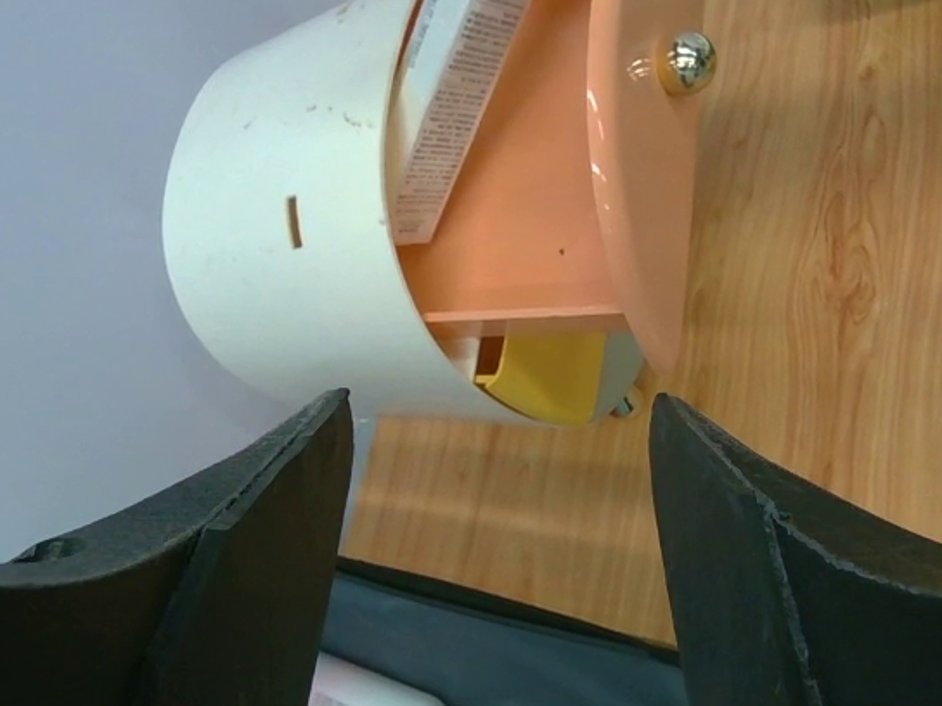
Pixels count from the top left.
For alignment with the small metal knob at (690, 68), the direction of travel is right.
Moving straight along its axis, the tool tip reaches the level of the small metal knob at (690, 68) after 15.9 centimeters.
